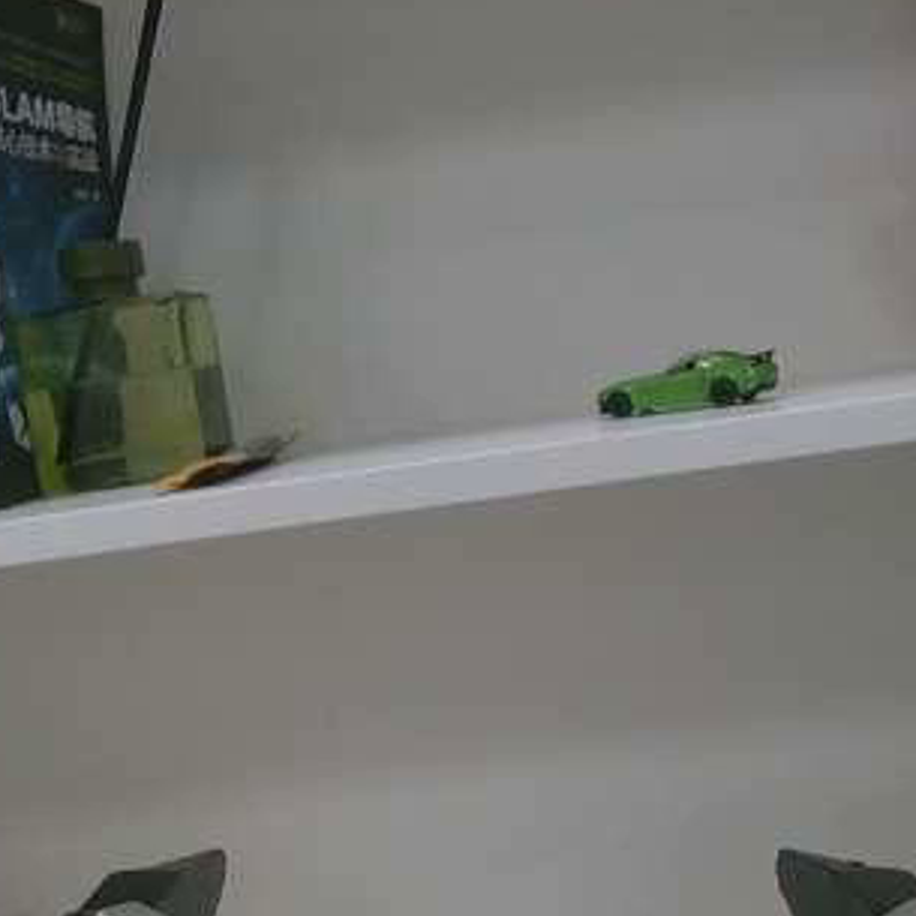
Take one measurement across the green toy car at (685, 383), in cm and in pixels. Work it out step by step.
Physical size: about 8.3 cm
Edge pixels: (595, 396), (779, 370)
Apparent size = sqrt((779 - 595)^2 + (396 - 370)^2) = 186 px
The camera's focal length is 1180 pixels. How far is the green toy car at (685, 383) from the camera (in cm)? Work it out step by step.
Depth = focal length * physical size / apparent size = 1180 * 8.3 / 186 = 52.7 cm
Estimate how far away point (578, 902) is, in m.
0.749
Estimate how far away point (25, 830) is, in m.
0.758
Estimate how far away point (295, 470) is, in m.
0.513
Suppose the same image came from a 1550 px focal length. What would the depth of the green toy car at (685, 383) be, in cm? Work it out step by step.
Depth = focal length * physical size / apparent size = 1550 * 8.3 / 186 = 69.2 cm
